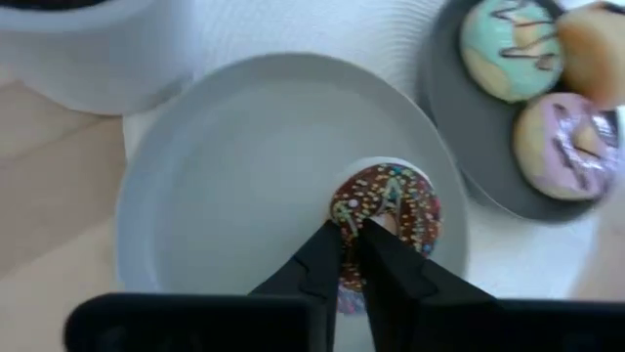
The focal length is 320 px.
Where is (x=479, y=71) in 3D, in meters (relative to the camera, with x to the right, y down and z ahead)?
(0.120, -0.079, 0.230)

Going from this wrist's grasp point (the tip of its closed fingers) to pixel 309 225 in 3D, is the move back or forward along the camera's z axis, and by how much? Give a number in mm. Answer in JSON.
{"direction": "forward", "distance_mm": 80}

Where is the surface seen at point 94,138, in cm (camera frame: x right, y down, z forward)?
(-11.6, -2.1, 16.5)

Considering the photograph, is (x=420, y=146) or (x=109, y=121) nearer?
(x=109, y=121)

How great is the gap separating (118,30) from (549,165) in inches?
10.49

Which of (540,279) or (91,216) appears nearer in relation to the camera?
(91,216)

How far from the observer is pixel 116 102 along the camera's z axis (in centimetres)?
15.4

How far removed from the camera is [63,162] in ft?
0.521

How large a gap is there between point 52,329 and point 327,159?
0.537ft

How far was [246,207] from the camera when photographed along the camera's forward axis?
180mm

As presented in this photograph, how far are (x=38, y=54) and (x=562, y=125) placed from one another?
0.973 ft

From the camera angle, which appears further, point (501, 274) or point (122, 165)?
point (501, 274)

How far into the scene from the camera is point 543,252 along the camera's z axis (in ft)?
0.803

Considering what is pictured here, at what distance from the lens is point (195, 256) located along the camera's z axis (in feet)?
0.550

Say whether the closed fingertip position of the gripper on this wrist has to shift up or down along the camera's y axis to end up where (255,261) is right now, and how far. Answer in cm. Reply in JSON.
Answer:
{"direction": "down", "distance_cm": 2.7}

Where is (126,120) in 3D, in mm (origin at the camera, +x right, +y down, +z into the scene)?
(-102, -31, 169)

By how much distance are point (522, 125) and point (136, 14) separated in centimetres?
25.6

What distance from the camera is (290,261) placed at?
7.4 cm

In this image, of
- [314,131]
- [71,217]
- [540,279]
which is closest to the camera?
[71,217]

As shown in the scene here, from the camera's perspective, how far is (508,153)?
0.802 ft

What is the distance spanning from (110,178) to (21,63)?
0.064 metres

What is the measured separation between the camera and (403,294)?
0.060 meters

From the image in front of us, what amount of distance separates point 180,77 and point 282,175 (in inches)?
3.08

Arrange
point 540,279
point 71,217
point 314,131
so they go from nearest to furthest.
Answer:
1. point 71,217
2. point 314,131
3. point 540,279

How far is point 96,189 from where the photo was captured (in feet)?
0.529

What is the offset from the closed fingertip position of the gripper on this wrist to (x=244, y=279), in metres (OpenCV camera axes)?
(-0.049, 0.036, 0.064)

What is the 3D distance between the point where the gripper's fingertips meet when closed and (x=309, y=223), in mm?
82
